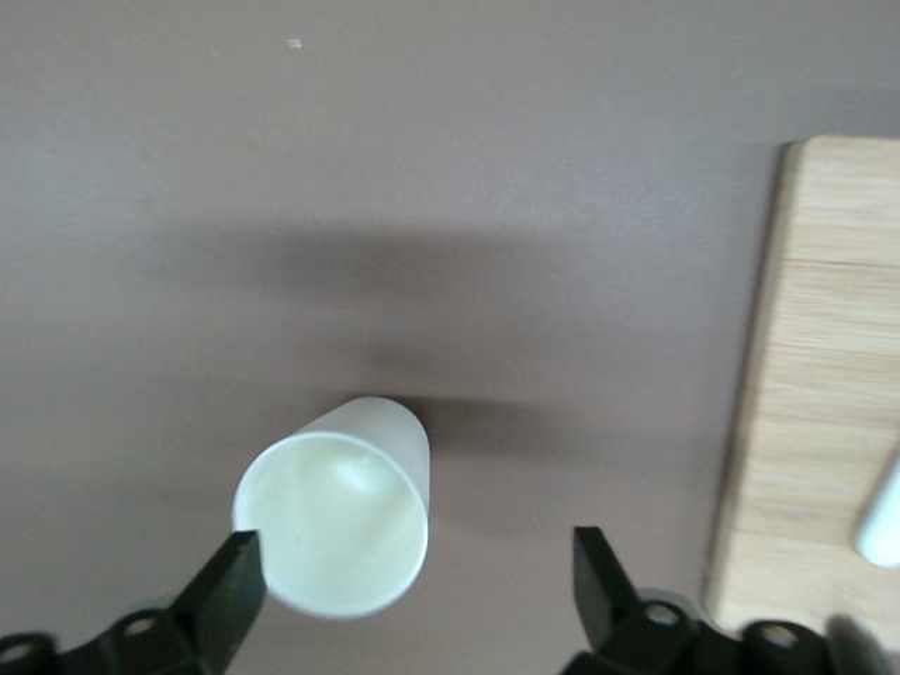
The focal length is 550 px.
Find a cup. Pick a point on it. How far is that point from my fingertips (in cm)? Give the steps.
Where the fingertips would meet: pixel (417, 537), depth ≈ 16.4 cm
Cup: pixel (338, 528), depth ≈ 25.9 cm
Forward = object depth - fingertip depth = 25.9 - 16.4 = 9.5 cm
Right of the fingertips ≈ -4.4 cm
Down from the fingertips ≈ 3.0 cm
Distance = √(forward² + right² + down²) = √(9.5² + (-4.4)² + 3.0²) = 10.9 cm
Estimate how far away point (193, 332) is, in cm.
28.0
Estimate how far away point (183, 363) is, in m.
0.284
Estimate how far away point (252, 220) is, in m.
0.267
